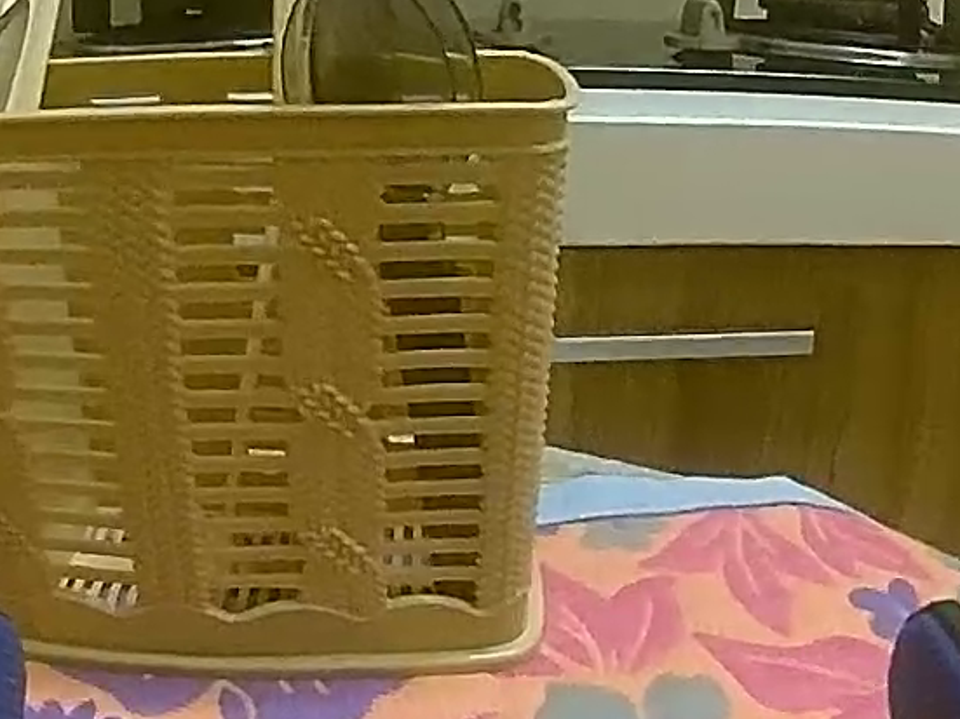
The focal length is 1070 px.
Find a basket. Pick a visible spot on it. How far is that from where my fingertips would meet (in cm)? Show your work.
Where the fingertips would meet: pixel (475, 623), depth ~ 12.9 cm
Basket: pixel (185, 376), depth ~ 23.2 cm
Forward = object depth - fingertip depth = 23.2 - 12.9 = 10.3 cm
Right of the fingertips ~ -6.3 cm
Down from the fingertips ~ -2.6 cm
Straight-line distance = sqrt(forward**2 + right**2 + down**2) = sqrt(10.3**2 + (-6.3)**2 + (-2.6)**2) = 12.4 cm
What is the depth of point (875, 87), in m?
0.49
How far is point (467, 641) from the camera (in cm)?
26.8
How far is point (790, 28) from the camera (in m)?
0.69
